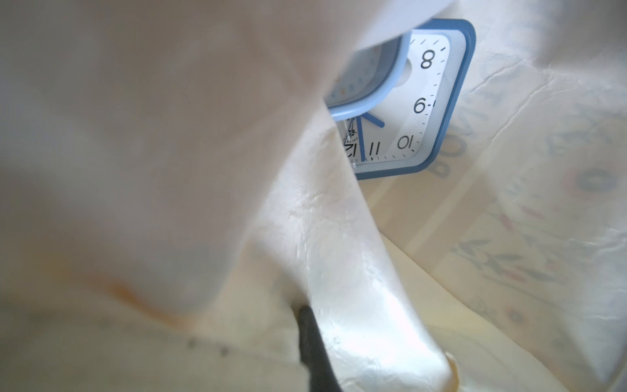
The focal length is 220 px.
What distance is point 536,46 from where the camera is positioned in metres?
0.202

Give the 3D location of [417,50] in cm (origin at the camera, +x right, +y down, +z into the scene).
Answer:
(8.8, -9.9, 16.1)

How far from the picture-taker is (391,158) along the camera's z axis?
21.7 cm

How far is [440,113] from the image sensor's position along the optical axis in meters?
0.198

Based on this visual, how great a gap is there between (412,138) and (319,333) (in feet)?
0.629

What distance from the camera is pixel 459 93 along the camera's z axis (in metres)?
0.189

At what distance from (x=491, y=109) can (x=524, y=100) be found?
44 millimetres

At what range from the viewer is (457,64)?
0.573ft

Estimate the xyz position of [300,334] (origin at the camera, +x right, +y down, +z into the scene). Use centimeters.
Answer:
(0.1, 4.6, 7.7)

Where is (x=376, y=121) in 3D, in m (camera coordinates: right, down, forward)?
(0.068, -0.060, 0.191)

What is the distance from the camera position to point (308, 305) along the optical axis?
0.313ft

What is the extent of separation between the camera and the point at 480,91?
0.692 feet

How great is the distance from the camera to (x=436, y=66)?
173 millimetres

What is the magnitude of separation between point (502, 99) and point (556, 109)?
3.89 inches

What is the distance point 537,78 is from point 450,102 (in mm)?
123

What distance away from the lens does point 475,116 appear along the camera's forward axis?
0.226 meters
